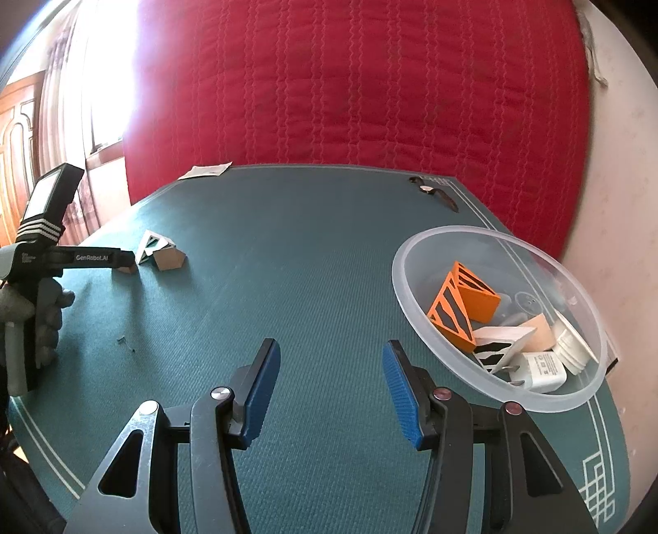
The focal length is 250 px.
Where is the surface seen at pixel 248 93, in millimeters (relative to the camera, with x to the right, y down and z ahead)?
(-231, -526, 551)

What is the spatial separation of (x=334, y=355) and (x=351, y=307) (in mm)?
51

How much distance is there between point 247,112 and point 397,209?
1.772 feet

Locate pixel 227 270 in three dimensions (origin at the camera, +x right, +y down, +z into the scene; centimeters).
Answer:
(-10.5, -0.8, 24.6)

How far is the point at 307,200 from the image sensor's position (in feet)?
1.340

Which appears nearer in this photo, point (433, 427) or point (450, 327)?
point (433, 427)

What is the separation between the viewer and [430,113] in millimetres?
514

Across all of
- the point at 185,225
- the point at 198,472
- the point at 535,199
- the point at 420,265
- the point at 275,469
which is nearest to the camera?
the point at 198,472

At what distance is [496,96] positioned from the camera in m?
0.430

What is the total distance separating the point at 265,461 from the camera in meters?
0.106

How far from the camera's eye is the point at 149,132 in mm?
632

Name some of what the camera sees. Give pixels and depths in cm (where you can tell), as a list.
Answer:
- wristwatch (432, 191): 45.3 cm
- clear plastic bowl (415, 312)

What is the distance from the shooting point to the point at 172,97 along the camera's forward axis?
559 mm

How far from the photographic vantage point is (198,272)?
0.244m

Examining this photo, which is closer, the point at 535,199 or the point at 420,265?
the point at 420,265

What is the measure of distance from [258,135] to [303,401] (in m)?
0.707

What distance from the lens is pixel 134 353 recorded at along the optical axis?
15.3cm

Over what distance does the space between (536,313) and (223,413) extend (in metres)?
0.272
